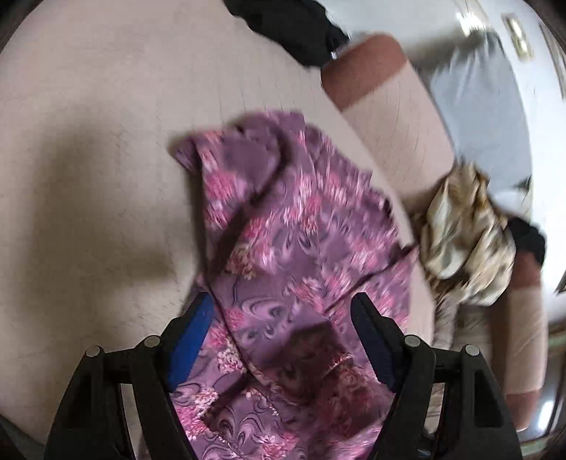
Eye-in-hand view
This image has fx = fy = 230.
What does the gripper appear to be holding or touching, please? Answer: Floral patterned fabric
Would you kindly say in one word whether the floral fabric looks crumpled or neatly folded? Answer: Crumpled
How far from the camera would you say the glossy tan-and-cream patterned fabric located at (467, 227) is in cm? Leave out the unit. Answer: 48.4
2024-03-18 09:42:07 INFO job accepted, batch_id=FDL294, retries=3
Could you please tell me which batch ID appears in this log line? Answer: The batch ID in the log line is FDL294.
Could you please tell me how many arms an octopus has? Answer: An octopus has eight arms.
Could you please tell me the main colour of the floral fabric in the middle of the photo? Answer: Purple with pink flowers
